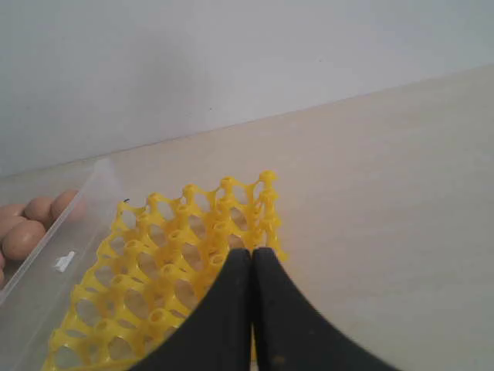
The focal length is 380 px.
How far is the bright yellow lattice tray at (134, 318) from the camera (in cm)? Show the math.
True size ~ 26.7 cm
Edge pixels: (51, 336), (272, 182)
Size in pixels = sqrt((272 - 51)**2 + (336 - 182)**2) = 269 px
Depth = focal length * true size / size in pixels = 380 * 26.7 / 269 = 37.7 cm
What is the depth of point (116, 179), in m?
0.638
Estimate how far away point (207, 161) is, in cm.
61.7
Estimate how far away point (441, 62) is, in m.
0.654
